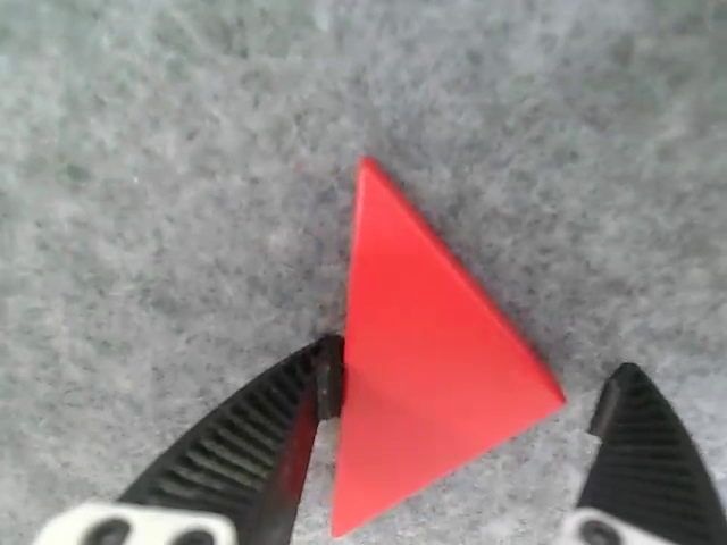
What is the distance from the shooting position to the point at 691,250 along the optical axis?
4.19 inches

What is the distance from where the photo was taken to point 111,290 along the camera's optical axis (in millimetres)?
114

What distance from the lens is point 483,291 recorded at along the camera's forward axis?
0.111 meters

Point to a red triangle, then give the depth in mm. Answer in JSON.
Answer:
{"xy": [432, 353], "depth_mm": 110}

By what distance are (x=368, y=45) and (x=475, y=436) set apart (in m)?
0.086

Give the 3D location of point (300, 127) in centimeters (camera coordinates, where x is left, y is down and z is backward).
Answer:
(1.1, -2.7, -9.9)

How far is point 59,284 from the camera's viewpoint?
0.373 feet

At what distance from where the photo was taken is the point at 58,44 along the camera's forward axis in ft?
0.302

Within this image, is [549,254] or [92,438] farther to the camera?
[92,438]

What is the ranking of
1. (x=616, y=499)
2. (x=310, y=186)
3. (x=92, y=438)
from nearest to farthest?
(x=616, y=499), (x=310, y=186), (x=92, y=438)

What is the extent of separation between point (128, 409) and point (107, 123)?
0.227 feet

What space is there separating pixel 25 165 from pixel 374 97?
7.0 centimetres

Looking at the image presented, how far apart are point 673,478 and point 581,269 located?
43 mm

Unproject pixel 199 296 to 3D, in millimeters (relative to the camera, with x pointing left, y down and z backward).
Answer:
(35, 7, -115)

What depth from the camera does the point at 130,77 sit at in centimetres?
9.5

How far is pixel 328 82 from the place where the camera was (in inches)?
3.75

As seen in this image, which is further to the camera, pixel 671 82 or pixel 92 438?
pixel 92 438

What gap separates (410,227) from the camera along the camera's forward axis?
9.9cm
